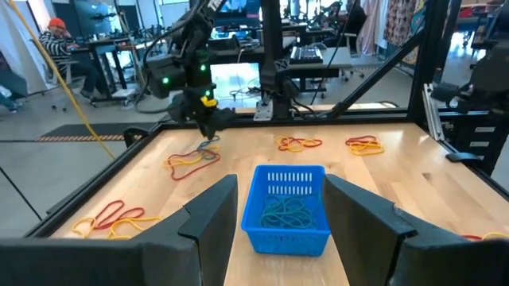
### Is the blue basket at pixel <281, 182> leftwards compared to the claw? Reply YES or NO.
NO

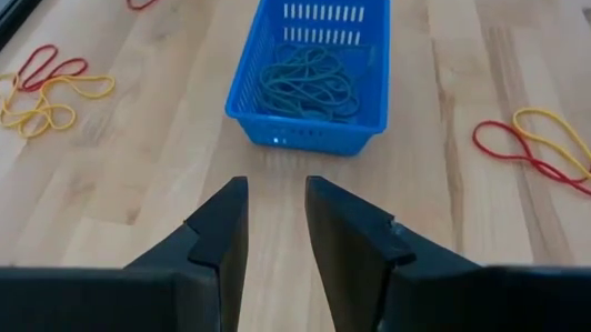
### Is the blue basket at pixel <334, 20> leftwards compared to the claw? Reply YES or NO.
NO

